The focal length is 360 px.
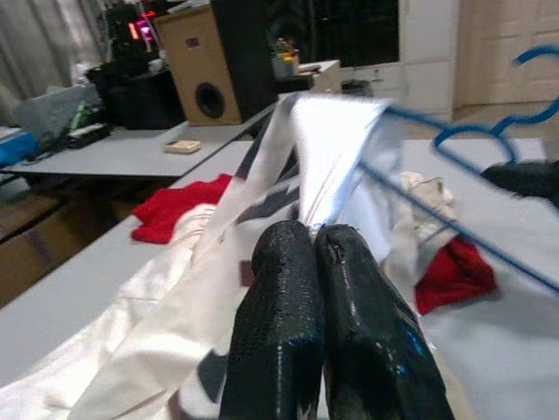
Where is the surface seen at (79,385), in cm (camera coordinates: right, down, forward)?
(-20.0, 17.2, 35.0)

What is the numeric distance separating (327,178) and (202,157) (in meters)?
0.82

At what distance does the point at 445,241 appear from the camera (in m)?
0.41

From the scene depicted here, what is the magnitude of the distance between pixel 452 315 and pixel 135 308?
0.34 meters

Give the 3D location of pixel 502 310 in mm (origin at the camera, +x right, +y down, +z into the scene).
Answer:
(221, 100, 359)

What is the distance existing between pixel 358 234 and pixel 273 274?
2.8 cm

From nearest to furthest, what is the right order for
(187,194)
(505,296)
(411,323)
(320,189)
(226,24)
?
(411,323)
(320,189)
(505,296)
(187,194)
(226,24)

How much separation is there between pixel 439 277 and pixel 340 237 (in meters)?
0.36

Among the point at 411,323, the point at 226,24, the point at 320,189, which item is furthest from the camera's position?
the point at 226,24

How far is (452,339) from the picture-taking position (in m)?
0.34

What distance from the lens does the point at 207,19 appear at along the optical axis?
3.032 feet

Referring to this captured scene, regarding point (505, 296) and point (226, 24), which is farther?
point (226, 24)

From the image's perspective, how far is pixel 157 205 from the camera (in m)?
0.68

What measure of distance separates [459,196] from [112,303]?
20.00 inches

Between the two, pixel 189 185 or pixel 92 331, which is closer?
pixel 92 331

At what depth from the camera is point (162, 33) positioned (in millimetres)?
1017

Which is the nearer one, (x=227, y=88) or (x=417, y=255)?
(x=417, y=255)

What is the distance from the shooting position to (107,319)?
1.382 ft

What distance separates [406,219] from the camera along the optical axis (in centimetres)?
39.5

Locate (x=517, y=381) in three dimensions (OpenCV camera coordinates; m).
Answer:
(0.195, 0.141, 0.297)

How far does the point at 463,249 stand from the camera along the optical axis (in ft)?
1.40

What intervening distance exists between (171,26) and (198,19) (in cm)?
10.4

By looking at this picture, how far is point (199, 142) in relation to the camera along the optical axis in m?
0.93
